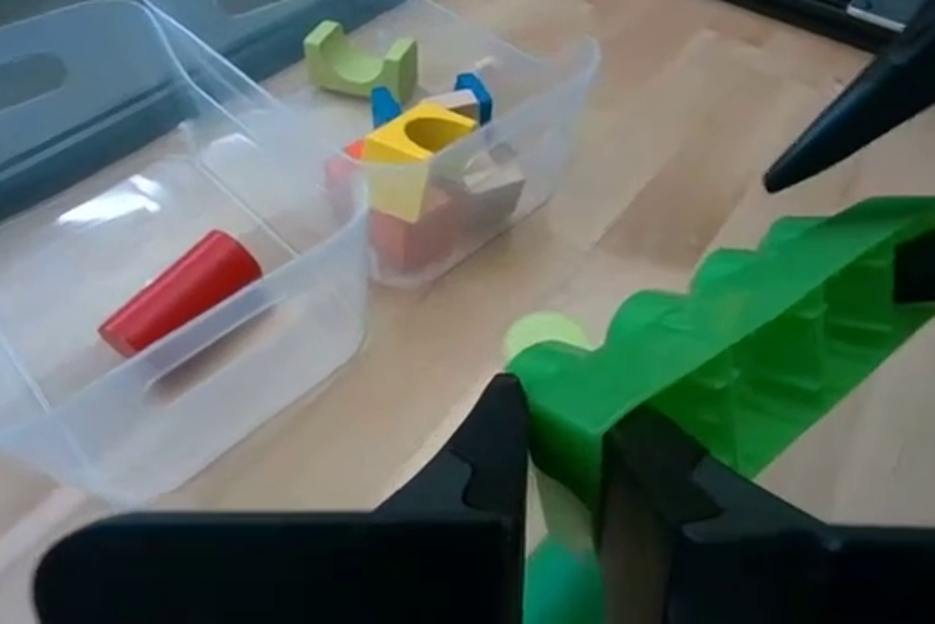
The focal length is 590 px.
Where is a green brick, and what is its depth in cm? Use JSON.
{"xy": [752, 341], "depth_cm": 10.1}
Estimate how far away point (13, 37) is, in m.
0.25
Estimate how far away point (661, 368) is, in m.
0.09
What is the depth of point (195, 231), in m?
0.29
